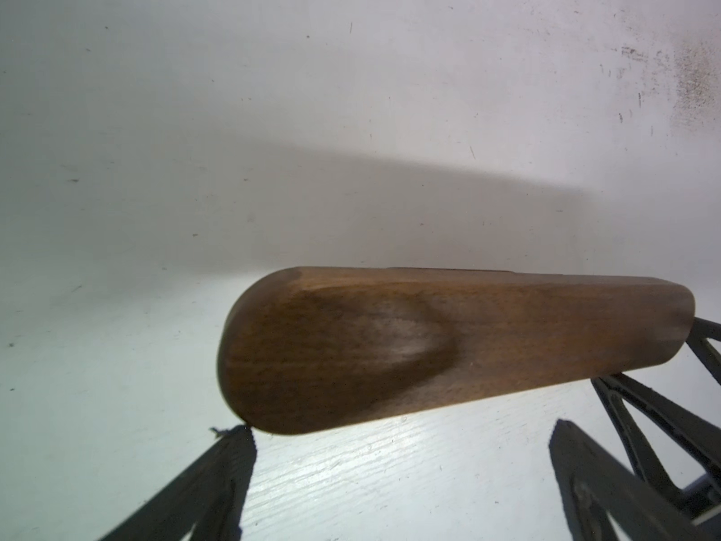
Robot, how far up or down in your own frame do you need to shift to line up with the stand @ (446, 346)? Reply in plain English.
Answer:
The vertical component of the stand @ (446, 346)'s offset from the gripper axis, in the wrist image, is 1.6 centimetres up.
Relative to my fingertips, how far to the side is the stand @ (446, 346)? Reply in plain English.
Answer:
The left-right offset of the stand @ (446, 346) with respect to the end effector is 1.5 centimetres to the right.
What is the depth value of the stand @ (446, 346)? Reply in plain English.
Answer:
Measured from the camera, the stand @ (446, 346) is 10.8 centimetres away.
